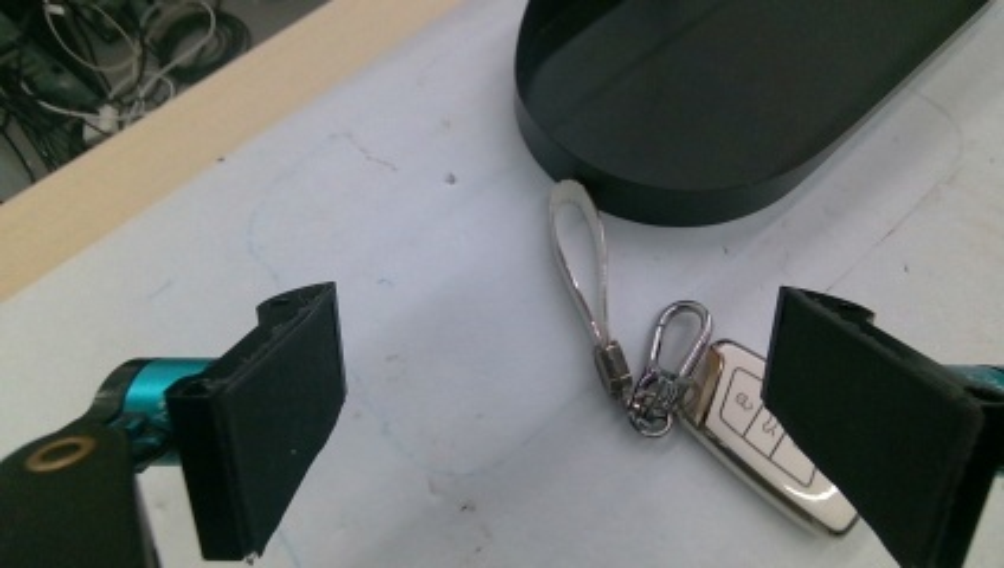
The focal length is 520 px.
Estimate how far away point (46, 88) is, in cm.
111.2
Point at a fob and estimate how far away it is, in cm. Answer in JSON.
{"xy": [730, 420], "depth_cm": 17.8}
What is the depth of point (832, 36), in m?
0.256
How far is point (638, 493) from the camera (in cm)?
18.5
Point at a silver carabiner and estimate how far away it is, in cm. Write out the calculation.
Location: (659, 386)
Edge pixels: (642, 434), (694, 304)
Span in pixels = sqrt((694 - 642)**2 + (434 - 304)**2) = 140 px
Actual span ~ 5.6 cm
Depth = focal length * actual span / span in pixels = 520 * 5.6 / 140 = 20.8 cm
